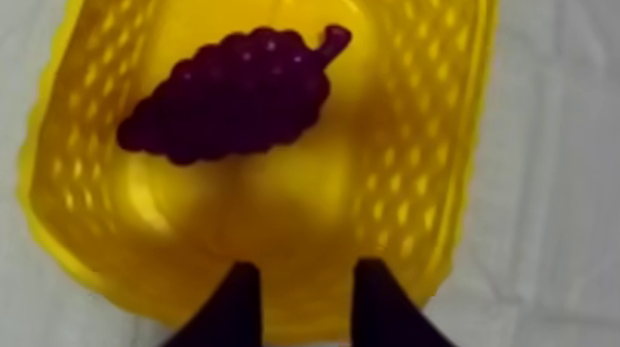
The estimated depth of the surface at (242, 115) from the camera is 11 inches.
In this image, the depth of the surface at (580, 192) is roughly 14 inches.
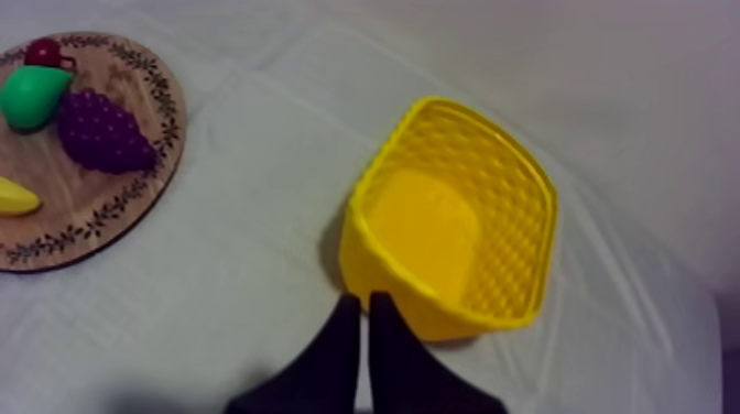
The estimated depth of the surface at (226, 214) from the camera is 15 inches.
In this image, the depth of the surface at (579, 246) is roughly 22 inches.
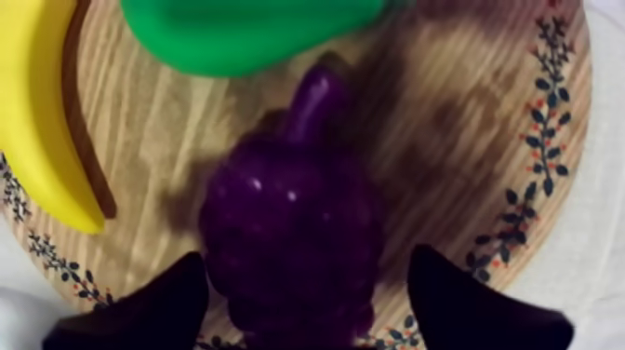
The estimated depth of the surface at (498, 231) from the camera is 6 inches.
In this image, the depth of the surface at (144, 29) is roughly 4 inches.
